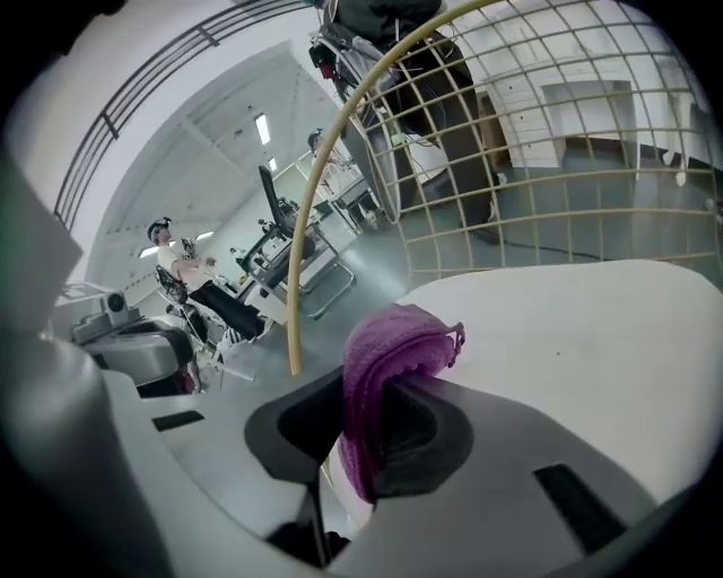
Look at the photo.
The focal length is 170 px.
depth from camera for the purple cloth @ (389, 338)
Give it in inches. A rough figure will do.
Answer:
3 inches from the camera.
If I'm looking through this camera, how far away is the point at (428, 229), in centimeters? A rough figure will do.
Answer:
Its depth is about 119 centimeters.
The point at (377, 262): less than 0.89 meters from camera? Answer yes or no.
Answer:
no
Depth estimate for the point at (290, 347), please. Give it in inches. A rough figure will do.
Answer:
Depth: 7 inches.
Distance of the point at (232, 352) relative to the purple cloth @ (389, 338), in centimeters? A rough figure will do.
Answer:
261 centimeters
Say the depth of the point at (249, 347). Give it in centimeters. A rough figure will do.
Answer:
Estimated at 171 centimeters.
